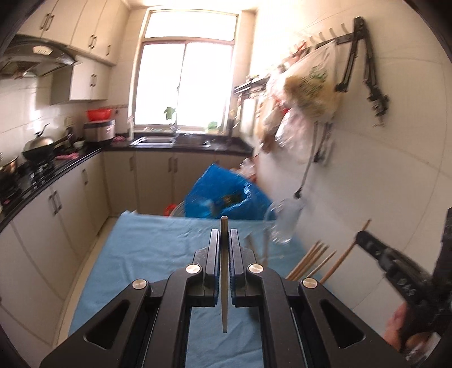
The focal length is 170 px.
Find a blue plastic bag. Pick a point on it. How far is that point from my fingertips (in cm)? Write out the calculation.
Where the fingertips would meet: at (224, 234), depth ≈ 13.1 cm
Blue plastic bag: at (220, 187), depth ≈ 93.3 cm
Forward = object depth - fingertip depth = 93.3 - 13.1 = 80.2 cm
Right of the fingertips ≈ -2.1 cm
Down from the fingertips ≈ -4.7 cm
Distance = sqrt(forward^2 + right^2 + down^2) = sqrt(80.2^2 + (-2.1)^2 + (-4.7)^2) = 80.4 cm
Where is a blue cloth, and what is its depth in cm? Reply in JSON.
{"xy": [146, 247], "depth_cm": 49.3}
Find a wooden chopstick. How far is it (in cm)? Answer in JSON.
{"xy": [338, 263], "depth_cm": 20.8}
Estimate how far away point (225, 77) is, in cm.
176.8
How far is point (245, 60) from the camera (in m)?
1.624
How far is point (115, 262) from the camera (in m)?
0.402
